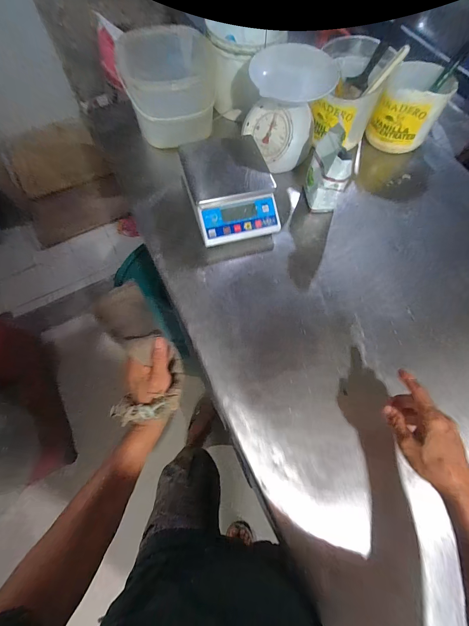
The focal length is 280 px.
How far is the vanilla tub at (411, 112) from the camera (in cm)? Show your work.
Edge pixels: (436, 64), (379, 150)
Real span ≈ 26.5 cm
Span in pixels = √((436 − 379)² + (150 − 64)²) = 103 px
Distance = focal length × real span ÷ span in pixels = 280 × 26.5 ÷ 103 = 72.0 cm
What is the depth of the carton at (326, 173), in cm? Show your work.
Edge pixels: (340, 123), (314, 213)
Real span ≈ 20.8 cm
Span in pixels = √((340 − 314)² + (213 − 123)²) = 94 px
Distance = focal length × real span ÷ span in pixels = 280 × 20.8 ÷ 94 = 62.0 cm
